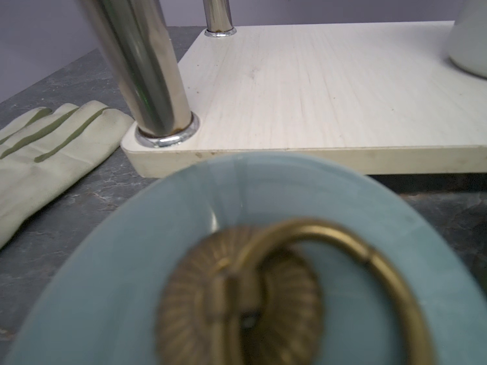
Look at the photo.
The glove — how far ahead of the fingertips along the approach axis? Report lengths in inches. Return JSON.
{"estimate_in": 4.0}
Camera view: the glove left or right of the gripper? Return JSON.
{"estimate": "left"}
